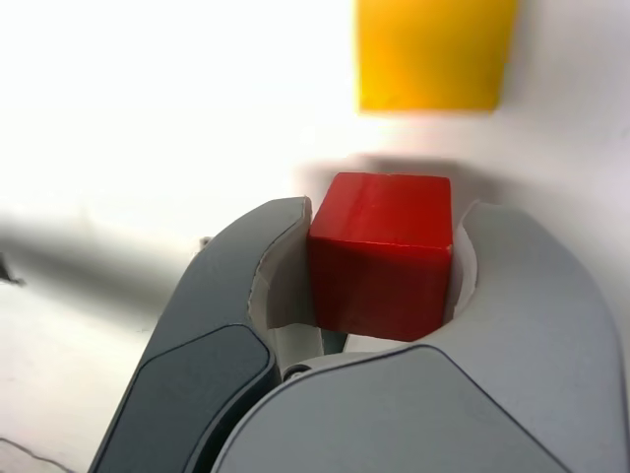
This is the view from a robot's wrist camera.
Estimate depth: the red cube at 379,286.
10.9 centimeters.
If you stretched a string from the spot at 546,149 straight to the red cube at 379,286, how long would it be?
That's roughly 9.3 centimeters.
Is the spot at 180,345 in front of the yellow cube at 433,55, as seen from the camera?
Yes
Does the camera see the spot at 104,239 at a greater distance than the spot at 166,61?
Yes
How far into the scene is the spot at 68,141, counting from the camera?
Depth: 20.6 centimeters.
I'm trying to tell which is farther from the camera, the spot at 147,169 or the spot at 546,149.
That's the spot at 147,169.
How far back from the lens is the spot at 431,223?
Somewhere near 10.8 centimeters.
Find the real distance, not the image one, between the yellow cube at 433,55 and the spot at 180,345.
9.4 centimeters or so.
